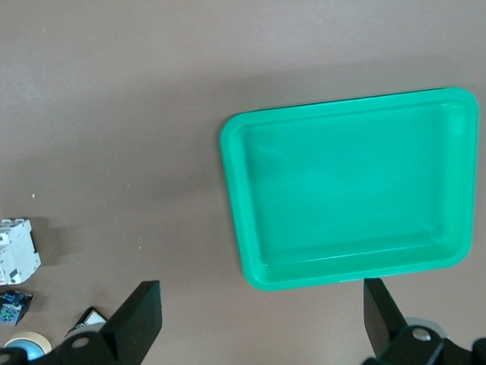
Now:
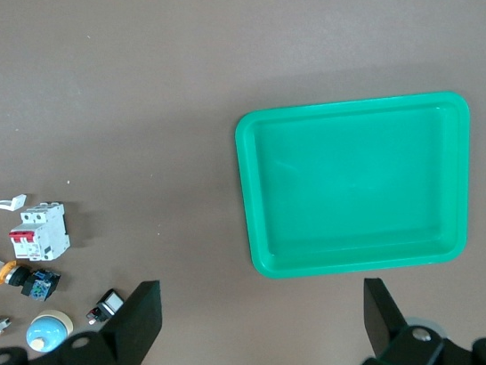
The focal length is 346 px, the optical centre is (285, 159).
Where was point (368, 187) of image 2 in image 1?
[368, 191]
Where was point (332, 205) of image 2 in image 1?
[328, 211]
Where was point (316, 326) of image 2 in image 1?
[313, 335]
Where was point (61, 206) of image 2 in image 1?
[27, 222]
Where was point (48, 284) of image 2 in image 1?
[18, 307]
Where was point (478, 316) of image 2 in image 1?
[480, 317]
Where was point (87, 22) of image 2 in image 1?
[41, 13]
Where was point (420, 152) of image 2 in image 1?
[423, 152]
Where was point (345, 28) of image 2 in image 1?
[341, 16]
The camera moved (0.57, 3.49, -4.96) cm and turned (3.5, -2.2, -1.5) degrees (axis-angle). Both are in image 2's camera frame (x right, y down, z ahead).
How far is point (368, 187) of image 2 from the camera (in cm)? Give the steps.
In image 1: (368, 191)
Lens distortion: small
Corrected for the turn = (368, 191) rotated by (-3.5, 2.2, 1.5) degrees = (382, 215)
Parallax in y = 215 - 187 = 28 px
Pixels from centre = 215 - 159 = 56 px
Depth = (focal length · move down - pixels from centre · move ahead) / parallax = (346 · 3.49 - 56 · (-4.96)) / 28 = (1207.54 - (-277.76)) / 28 = 1485.3 / 28 = 53.0 cm
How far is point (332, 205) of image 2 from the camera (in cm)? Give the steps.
In image 1: (328, 211)
Lens distortion: small
Corrected for the turn = (328, 211) rotated by (-3.5, 2.2, 1.5) degrees = (340, 234)
Parallax in y = 234 - 205 = 29 px
Pixels from centre = 234 - 159 = 75 px
Depth = (focal length · move down - pixels from centre · move ahead) / parallax = (346 · 3.49 - 75 · (-4.96)) / 29 = (1207.54 - (-372)) / 29 = 1579.54 / 29 = 54.5 cm
